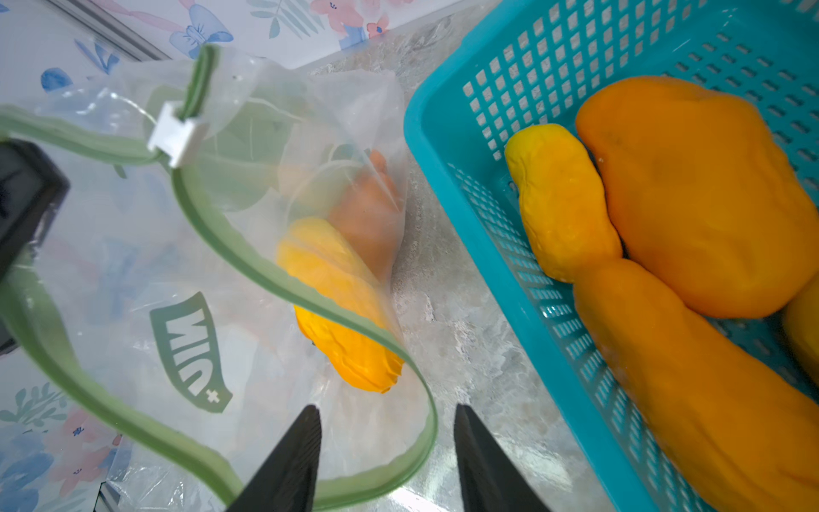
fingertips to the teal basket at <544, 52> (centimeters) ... 24.1
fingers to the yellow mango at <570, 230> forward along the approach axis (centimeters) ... 11.6
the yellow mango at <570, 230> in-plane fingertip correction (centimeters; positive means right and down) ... (11.7, -1.7)
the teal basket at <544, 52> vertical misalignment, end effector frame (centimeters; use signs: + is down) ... -11.8
